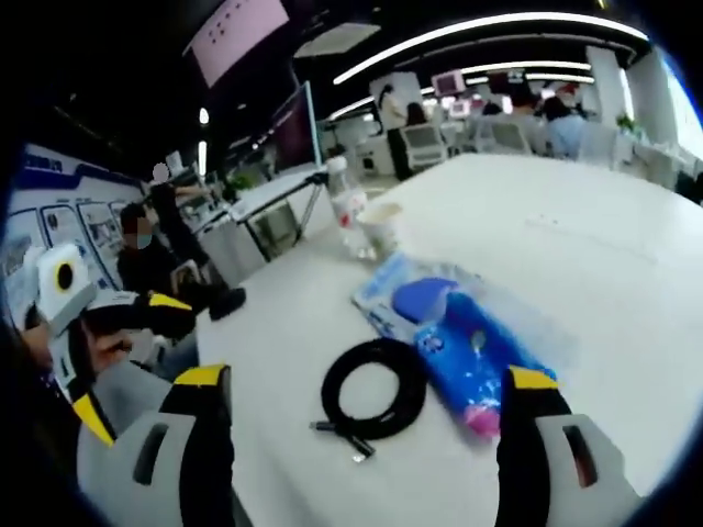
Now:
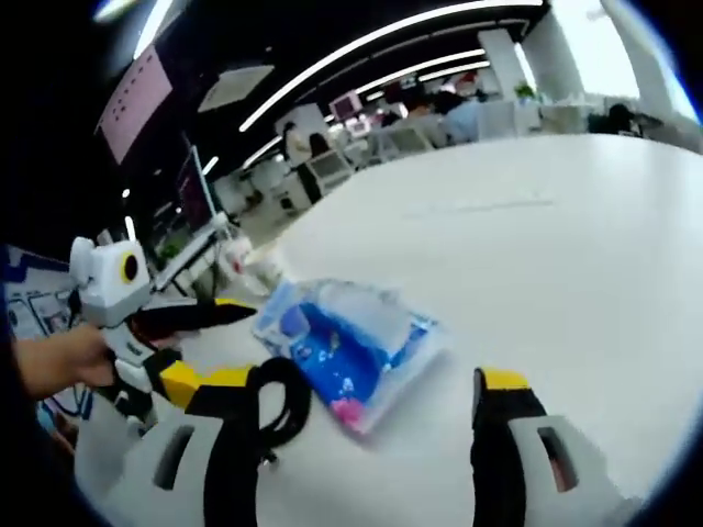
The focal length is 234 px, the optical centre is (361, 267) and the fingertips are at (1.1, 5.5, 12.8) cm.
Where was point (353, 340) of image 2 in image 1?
[511, 351]
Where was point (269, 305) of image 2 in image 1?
[380, 274]
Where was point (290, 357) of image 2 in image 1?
[411, 343]
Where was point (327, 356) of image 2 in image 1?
[465, 355]
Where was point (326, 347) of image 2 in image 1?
[465, 345]
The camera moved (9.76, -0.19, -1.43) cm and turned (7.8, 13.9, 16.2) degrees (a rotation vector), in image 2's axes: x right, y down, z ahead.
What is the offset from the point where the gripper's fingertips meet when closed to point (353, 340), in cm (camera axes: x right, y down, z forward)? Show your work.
Match in image 1: (511, 351)
Lens distortion: too large to triangulate
Depth by eye: about 17.8 cm
Right of the camera: about -0.7 cm
Down from the camera: about 5.8 cm
From the fingertips = (right, down, depth) - fingertips = (-0.7, 5.8, 17.8) - (1.1, 5.5, 12.8) = (-1.8, 0.3, 5.0) cm
Would closing now pinch that exact spot? no
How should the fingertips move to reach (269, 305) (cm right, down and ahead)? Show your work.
Match in image 1: (380, 274)
Lens distortion: too large to triangulate
Depth by eye: about 34.6 cm
Right of the camera: about -14.6 cm
Down from the camera: about 6.0 cm
From the fingertips = (right, down, depth) - fingertips = (-14.6, 6.0, 34.6) - (1.1, 5.5, 12.8) = (-15.7, 0.5, 21.8) cm
Would closing now pinch that exact spot? no
